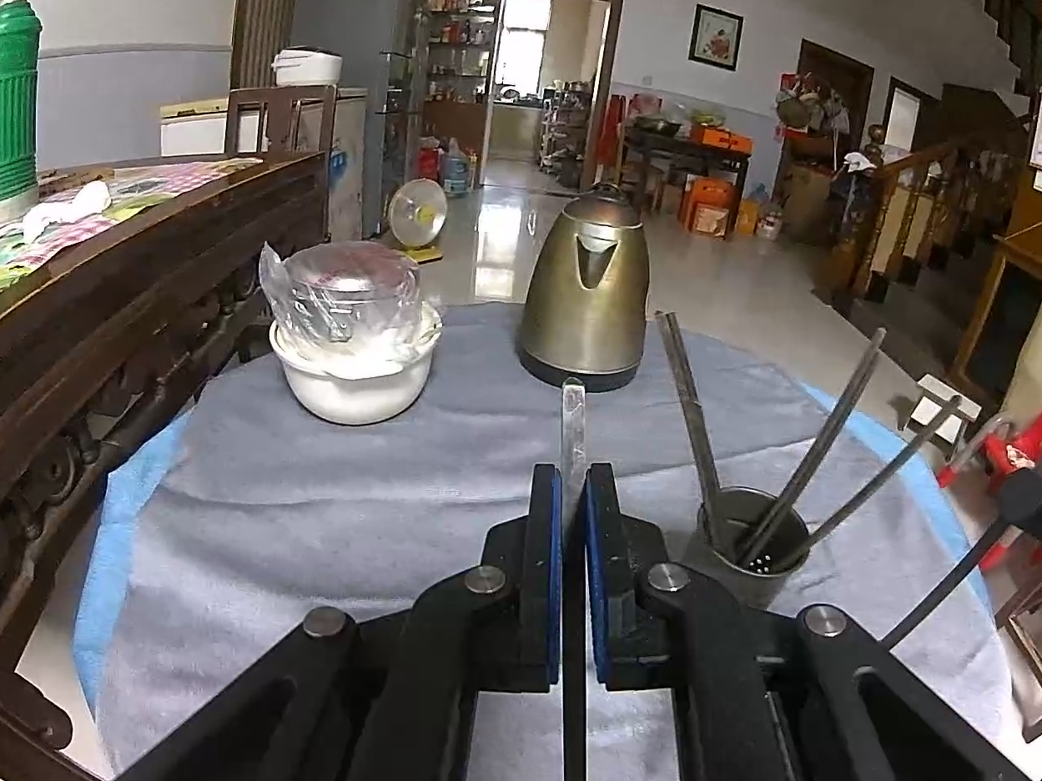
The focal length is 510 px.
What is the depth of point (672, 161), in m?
4.23
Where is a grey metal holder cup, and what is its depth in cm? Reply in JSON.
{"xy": [752, 546], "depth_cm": 31.9}
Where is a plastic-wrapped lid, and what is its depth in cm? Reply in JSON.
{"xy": [351, 340], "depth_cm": 43.3}
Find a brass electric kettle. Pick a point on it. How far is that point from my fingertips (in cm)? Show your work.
Where the fingertips would meet: at (562, 480), depth ≈ 13.1 cm
Brass electric kettle: at (585, 292), depth ≈ 56.1 cm
Ahead = object depth - fingertip depth = 56.1 - 13.1 = 43.0 cm
Right of the fingertips ≈ 2.4 cm
Down from the fingertips ≈ -9.4 cm
Total distance = √(ahead² + right² + down²) = √(43.0² + 2.4² + (-9.4)²) = 44.1 cm
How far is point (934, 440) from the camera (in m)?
1.67
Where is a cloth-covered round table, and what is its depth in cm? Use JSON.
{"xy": [314, 507], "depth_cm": 38.0}
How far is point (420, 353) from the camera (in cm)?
47.6
